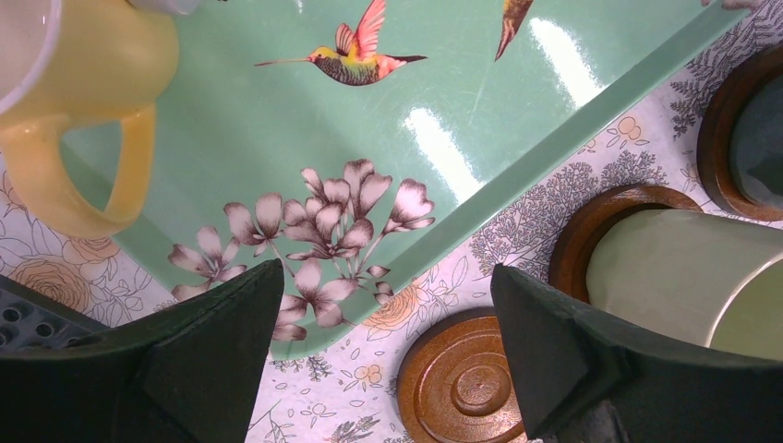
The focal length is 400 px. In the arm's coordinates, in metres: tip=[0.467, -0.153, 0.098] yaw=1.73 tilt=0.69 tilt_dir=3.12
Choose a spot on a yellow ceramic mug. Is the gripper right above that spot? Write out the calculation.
Yellow ceramic mug: at (88, 50)
Where the gripper would land: (369, 231)
Error right in the picture ≈ -0.086 m
Error up in the picture ≈ 0.075 m
Picture right, in the arm's axes = (cos(yaw), sin(yaw)) = (cos(1.73), sin(1.73)) = (-0.159, 0.987)
Picture up, in the arm's axes = (-sin(yaw), cos(yaw)) = (-0.987, -0.159)
Move = error right × picture right + error up × picture up = -0.086 × (-0.159, 0.987) + 0.075 × (-0.987, -0.159) = (-0.060, -0.097) m
Target = tip + move = (0.467, -0.153) + (-0.060, -0.097) = (0.407, -0.250) m
Distance to move = √((-0.060)² + (-0.097)²) = 0.114 m
Lined up (within 0.02 m)? 0.114 ≥ 0.02, so no
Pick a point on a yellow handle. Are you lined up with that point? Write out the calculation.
Yellow handle: at (50, 196)
Where the gripper would land: (369, 231)
Error right in the picture ≈ -0.099 m
Error up in the picture ≈ 0.034 m
Picture right, in the arm's axes = (cos(yaw), sin(yaw)) = (cos(1.73), sin(1.73)) = (-0.159, 0.987)
Picture up, in the arm's axes = (-sin(yaw), cos(yaw)) = (-0.987, -0.159)
Move = error right × picture right + error up × picture up = -0.099 × (-0.159, 0.987) + 0.034 × (-0.987, -0.159) = (-0.018, -0.103) m
Target = tip + move = (0.467, -0.153) + (-0.018, -0.103) = (0.449, -0.256) m
Distance to move = √((-0.018)² + (-0.103)²) = 0.105 m
Lined up (within 0.02 m)? 0.105 ≥ 0.02, so no
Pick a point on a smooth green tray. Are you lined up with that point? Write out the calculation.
Smooth green tray: at (468, 124)
Where the gripper would land: (369, 231)
Error right in the picture ≈ 0.055 m
Error up in the picture ≈ 0.060 m
Picture right, in the arm's axes = (cos(yaw), sin(yaw)) = (cos(1.73), sin(1.73)) = (-0.159, 0.987)
Picture up, in the arm's axes = (-sin(yaw), cos(yaw)) = (-0.987, -0.159)
Move = error right × picture right + error up × picture up = 0.055 × (-0.159, 0.987) + 0.060 × (-0.987, -0.159) = (-0.068, 0.045) m
Target = tip + move = (0.467, -0.153) + (-0.068, 0.045) = (0.399, -0.108) m
Distance to move = √((-0.068)² + 0.045²) = 0.082 m
Lined up (within 0.02 m)? 0.082 ≥ 0.02, so no
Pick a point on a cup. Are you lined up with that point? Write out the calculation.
Cup: at (686, 265)
Where the gripper would land: (369, 231)
Error right in the picture ≈ 0.140 m
Error up in the picture ≈ -0.005 m
Picture right, in the arm's axes = (cos(yaw), sin(yaw)) = (cos(1.73), sin(1.73)) = (-0.159, 0.987)
Picture up, in the arm's axes = (-sin(yaw), cos(yaw)) = (-0.987, -0.159)
Move = error right × picture right + error up × picture up = 0.140 × (-0.159, 0.987) + (-0.005) × (-0.987, -0.159) = (-0.017, 0.139) m
Target = tip + move = (0.467, -0.153) + (-0.017, 0.139) = (0.450, -0.014) m
Distance to move = √((-0.017)² + 0.139²) = 0.140 m
Lined up (within 0.02 m)? 0.140 ≥ 0.02, so no
